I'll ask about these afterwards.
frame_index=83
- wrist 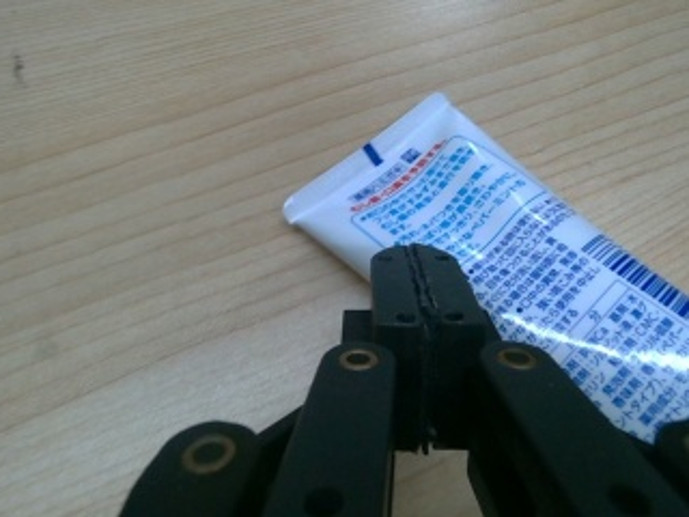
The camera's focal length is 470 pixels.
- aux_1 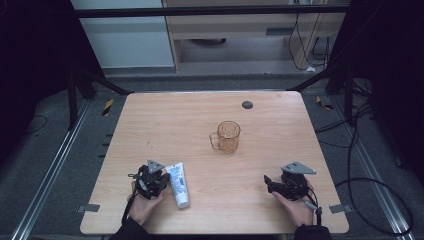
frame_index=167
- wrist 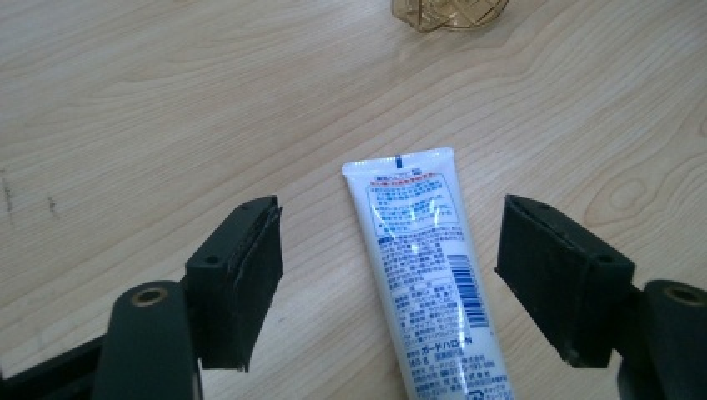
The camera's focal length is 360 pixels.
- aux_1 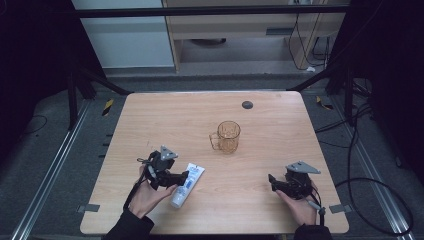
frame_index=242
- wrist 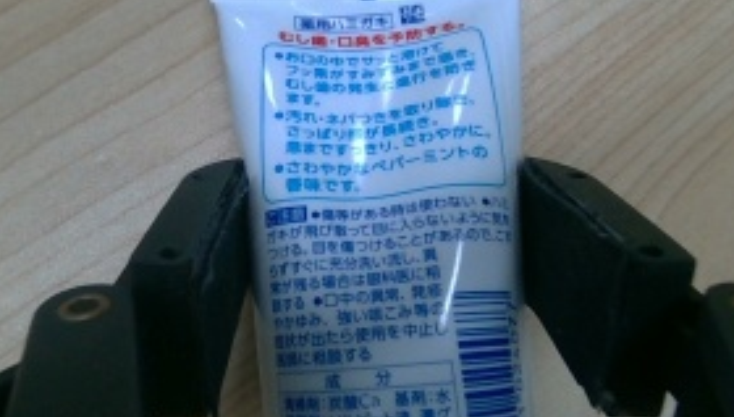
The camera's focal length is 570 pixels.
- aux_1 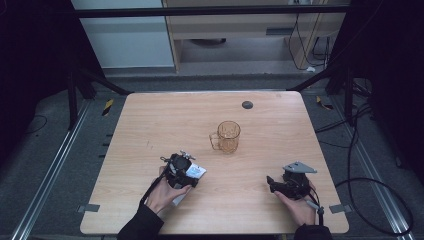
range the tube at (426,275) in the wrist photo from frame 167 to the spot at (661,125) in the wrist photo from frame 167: 18.1cm
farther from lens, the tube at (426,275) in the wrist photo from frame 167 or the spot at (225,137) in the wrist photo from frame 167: the spot at (225,137) in the wrist photo from frame 167
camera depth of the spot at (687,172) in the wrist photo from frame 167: 20.2cm
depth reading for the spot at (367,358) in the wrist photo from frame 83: 7.3cm
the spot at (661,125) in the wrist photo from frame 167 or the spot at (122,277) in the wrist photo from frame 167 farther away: the spot at (661,125) in the wrist photo from frame 167
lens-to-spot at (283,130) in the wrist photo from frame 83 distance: 15.0cm
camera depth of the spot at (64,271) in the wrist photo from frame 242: 10.7cm
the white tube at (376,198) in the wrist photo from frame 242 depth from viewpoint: 8.6cm
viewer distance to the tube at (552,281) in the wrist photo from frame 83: 10.2cm
